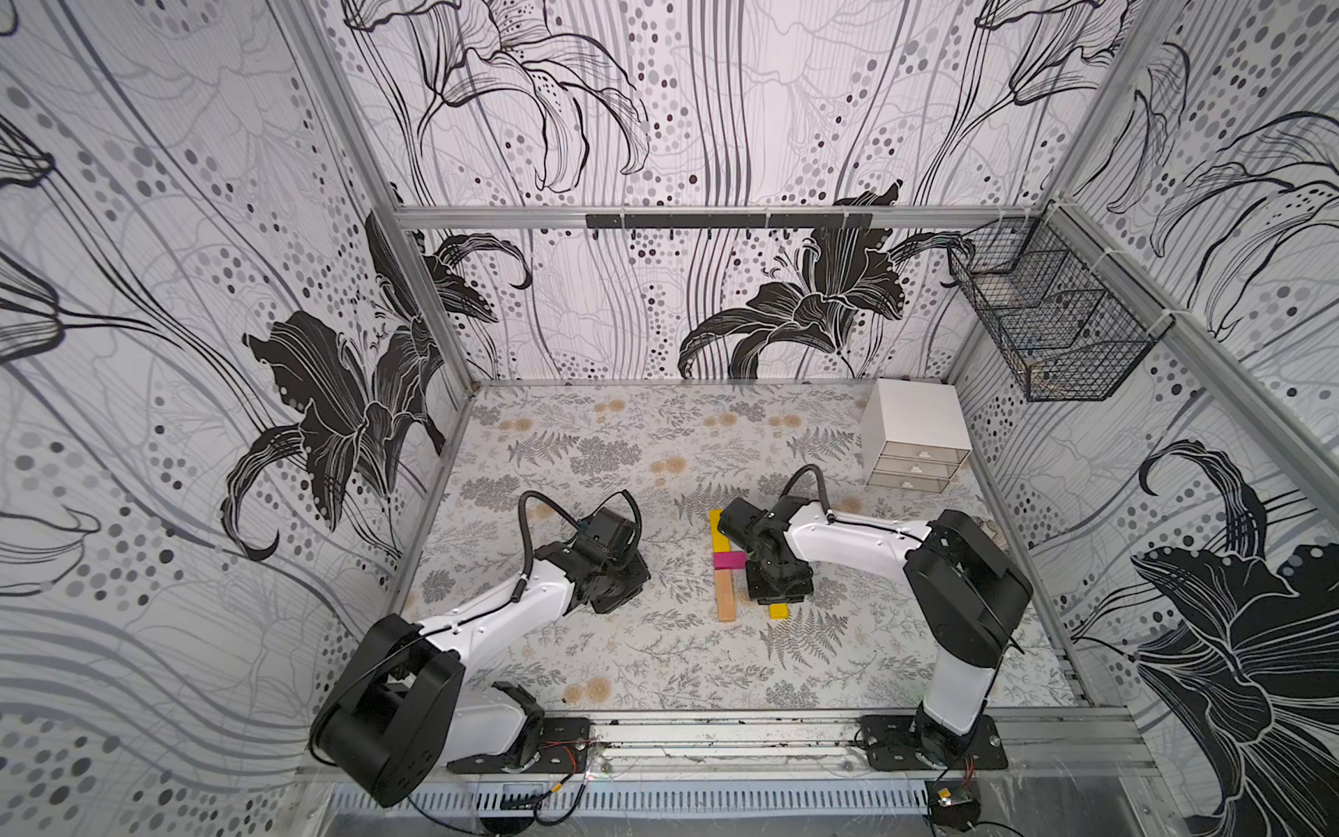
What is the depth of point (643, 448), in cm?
111.0
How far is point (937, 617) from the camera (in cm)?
49.8
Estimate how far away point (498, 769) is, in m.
0.728
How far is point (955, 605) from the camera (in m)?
0.472
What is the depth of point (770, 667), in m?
0.827
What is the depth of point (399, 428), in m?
0.992
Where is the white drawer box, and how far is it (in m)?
(917, 443), 0.922 m
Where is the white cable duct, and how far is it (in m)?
(707, 796), 0.715 m
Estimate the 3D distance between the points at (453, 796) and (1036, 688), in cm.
88.9
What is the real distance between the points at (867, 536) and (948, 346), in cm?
83.2
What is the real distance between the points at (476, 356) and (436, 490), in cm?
32.8
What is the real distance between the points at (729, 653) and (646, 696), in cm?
14.7
